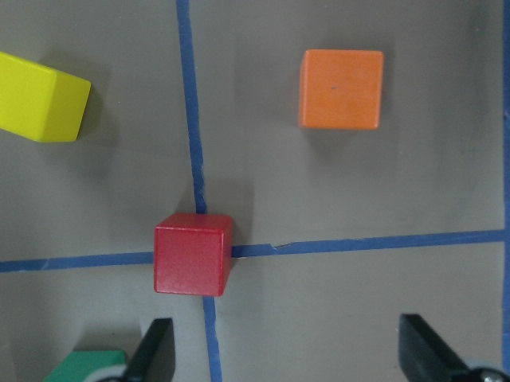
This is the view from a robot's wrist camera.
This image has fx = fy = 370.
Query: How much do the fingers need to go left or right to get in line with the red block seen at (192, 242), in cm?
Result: Just about 5.7 centimeters to the left.
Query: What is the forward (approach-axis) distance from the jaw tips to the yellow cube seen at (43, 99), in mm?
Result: 99 millimeters ahead.
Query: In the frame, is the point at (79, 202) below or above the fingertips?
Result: In the frame, the point at (79, 202) is above the fingertips.
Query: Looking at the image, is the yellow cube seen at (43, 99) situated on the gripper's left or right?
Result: Left, judging by the image.
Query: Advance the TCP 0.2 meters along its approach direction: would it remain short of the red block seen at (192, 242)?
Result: No.
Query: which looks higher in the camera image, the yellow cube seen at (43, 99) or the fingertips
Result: In the camera image, the yellow cube seen at (43, 99) appears higher than the fingertips.
